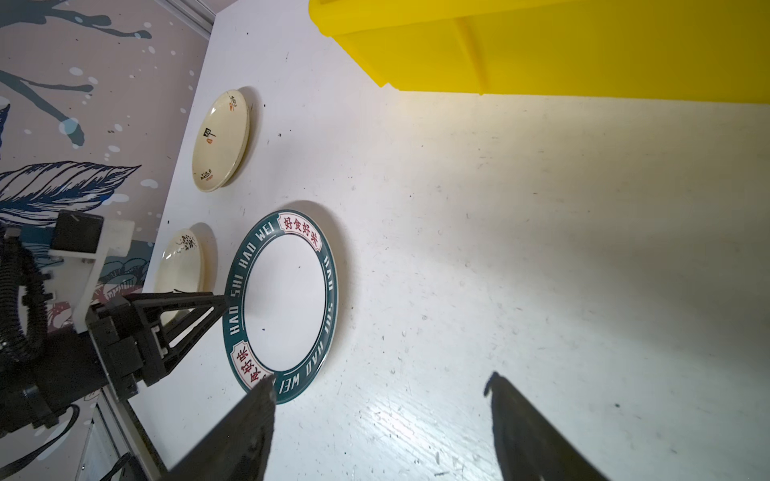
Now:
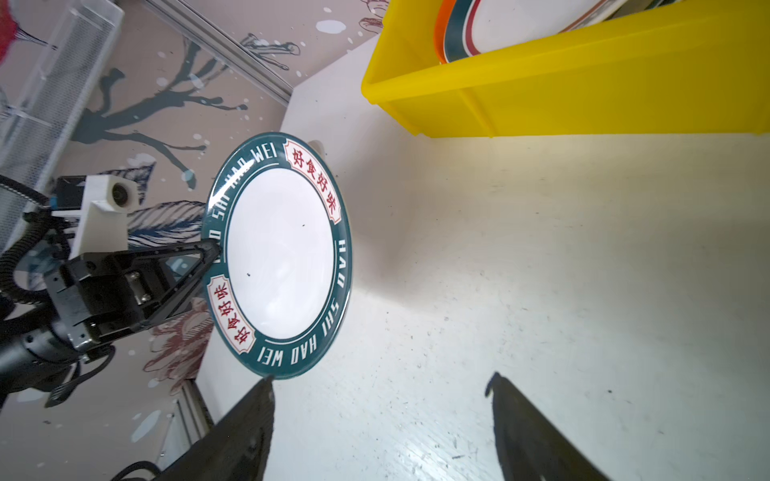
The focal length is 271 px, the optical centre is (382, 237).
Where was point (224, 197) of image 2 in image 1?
moved
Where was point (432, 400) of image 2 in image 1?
[409, 411]
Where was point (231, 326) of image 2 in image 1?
moved
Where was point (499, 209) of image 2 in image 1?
[487, 186]
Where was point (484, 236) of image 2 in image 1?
[469, 219]
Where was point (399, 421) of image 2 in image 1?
[371, 434]
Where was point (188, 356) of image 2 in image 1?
hidden
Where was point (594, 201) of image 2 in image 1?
[604, 181]
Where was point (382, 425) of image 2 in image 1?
[351, 437]
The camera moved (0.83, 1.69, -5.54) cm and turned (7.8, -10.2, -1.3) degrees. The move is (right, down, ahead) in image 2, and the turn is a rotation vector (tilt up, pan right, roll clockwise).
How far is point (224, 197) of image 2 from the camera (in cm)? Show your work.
In image 1: it moved, so can't triangulate
Depth by eye ~ 25.2 cm
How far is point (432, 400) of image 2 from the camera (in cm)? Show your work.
In image 1: (409, 411)
Lens distortion: small, but non-square pixels can throw off triangulation
Depth by eye ~ 23.3 cm
